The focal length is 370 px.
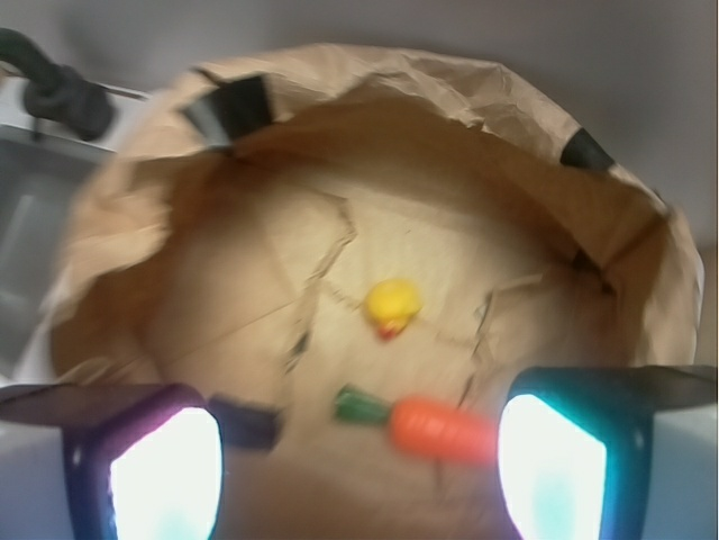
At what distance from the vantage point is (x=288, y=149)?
0.26 meters

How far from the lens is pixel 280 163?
0.846 ft

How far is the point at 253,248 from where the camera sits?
246 millimetres

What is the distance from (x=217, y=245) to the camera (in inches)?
9.71

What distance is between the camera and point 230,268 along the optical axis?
24.3 centimetres

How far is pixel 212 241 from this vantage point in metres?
0.25

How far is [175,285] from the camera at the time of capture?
0.792 ft

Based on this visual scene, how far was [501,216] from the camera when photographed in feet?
0.81

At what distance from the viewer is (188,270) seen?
0.24 meters
